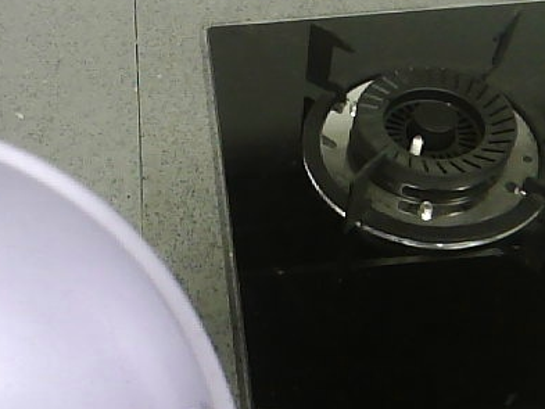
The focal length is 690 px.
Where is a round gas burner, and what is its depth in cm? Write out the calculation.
Position in the image: (445, 142)
Endpoints: (304, 159), (538, 159)
Span in the image = 538 - 304 = 234 px
Real span ~ 16.0 cm
Distance from the camera = focal length * real span / span in the image = 690 * 16.0 / 234 = 47.2 cm
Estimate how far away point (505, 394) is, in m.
0.384
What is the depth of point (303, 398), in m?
0.383
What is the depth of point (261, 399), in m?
0.380
